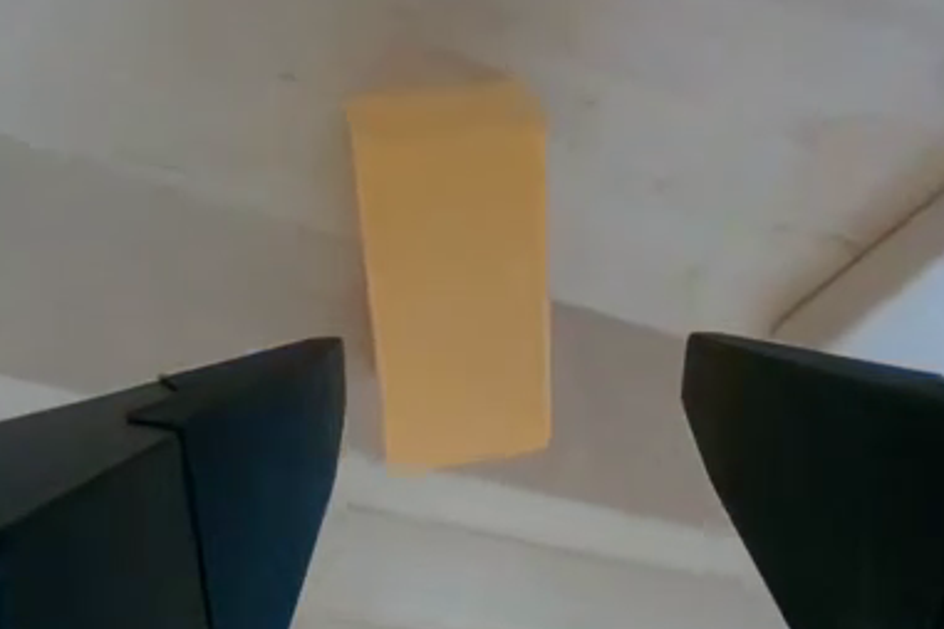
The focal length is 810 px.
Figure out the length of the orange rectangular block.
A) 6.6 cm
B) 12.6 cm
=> A
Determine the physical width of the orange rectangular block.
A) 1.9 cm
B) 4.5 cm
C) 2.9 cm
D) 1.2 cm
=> C
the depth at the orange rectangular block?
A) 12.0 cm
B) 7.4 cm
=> A
